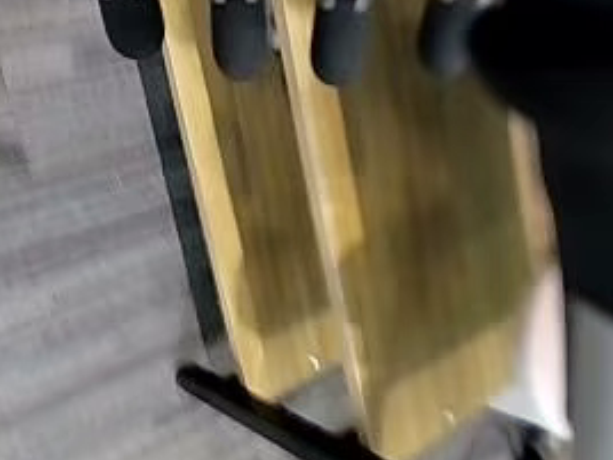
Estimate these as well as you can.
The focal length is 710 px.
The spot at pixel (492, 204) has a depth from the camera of 64.5 cm.
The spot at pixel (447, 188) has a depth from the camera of 60.7 cm.
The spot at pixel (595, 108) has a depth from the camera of 9.0 cm.
